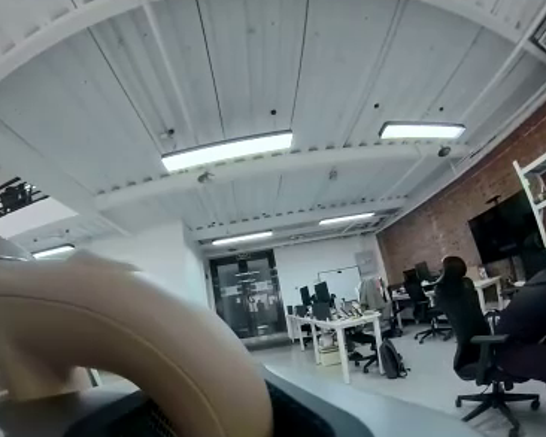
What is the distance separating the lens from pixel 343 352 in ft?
7.717

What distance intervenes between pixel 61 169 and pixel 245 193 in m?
2.573

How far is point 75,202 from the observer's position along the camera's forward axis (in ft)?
7.269

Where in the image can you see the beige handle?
(184, 403)

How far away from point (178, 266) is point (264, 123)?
260.5 centimetres

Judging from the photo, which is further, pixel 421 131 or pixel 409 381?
pixel 421 131

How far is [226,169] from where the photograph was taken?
109.96 inches

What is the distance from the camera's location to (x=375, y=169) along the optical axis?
373.7 cm

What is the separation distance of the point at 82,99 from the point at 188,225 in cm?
304.1

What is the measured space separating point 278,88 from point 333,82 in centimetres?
52.6

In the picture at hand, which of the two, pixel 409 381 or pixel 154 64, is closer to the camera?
pixel 154 64

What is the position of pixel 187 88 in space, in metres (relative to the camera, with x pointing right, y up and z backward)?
(-0.669, 1.118, -1.737)

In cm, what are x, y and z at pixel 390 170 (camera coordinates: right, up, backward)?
(201.0, 84.8, -385.4)

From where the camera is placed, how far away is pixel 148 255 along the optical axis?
3.514 m

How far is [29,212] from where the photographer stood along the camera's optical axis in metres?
2.321

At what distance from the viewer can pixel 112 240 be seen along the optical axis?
3.538 m

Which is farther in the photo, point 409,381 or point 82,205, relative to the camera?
point 82,205

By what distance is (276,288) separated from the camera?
15.542 feet
